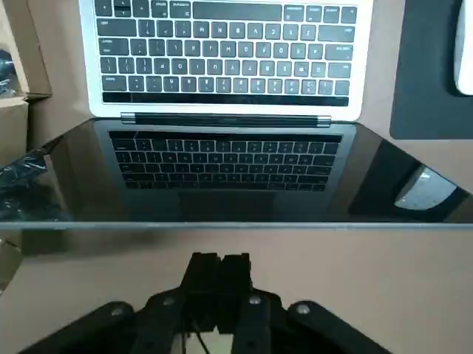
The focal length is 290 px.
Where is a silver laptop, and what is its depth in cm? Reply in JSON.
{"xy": [230, 95], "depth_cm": 31.8}
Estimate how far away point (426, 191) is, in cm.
17.4
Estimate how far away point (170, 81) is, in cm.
31.2
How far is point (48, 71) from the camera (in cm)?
31.0
